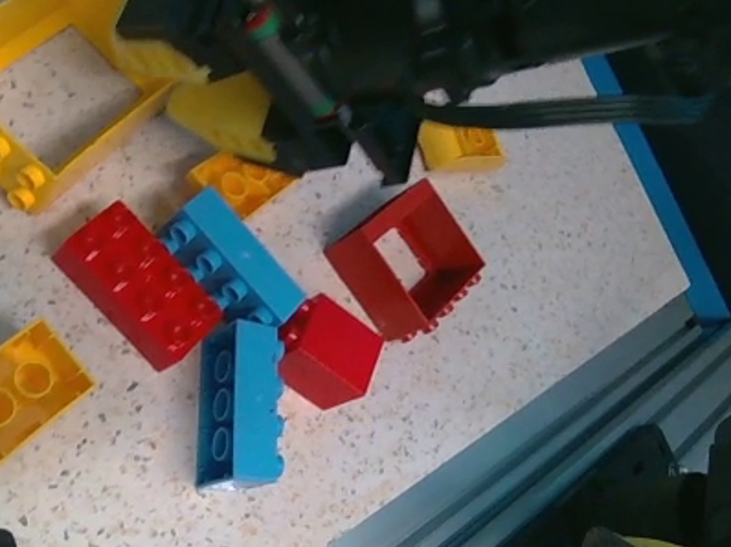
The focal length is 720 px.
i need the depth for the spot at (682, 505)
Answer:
0.368 m
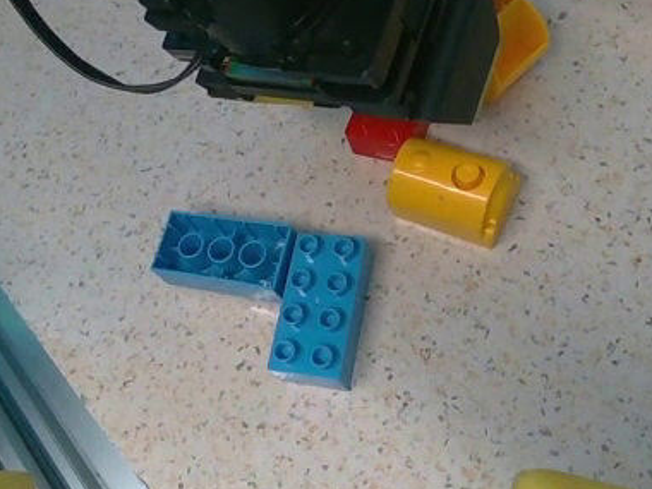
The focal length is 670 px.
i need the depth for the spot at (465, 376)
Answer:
0.277 m
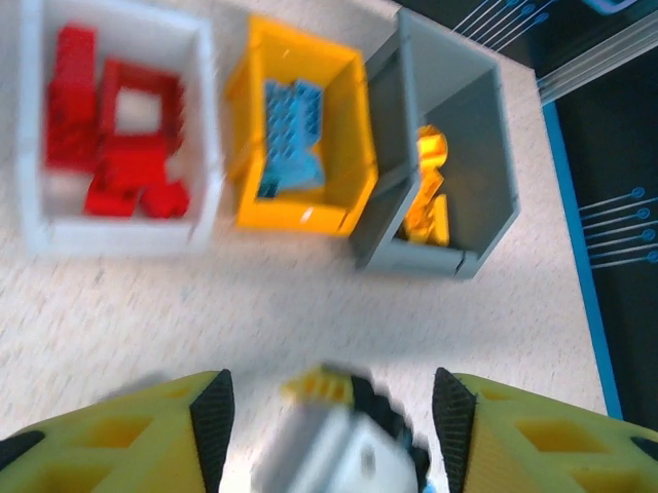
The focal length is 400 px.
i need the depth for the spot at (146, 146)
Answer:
0.291 m
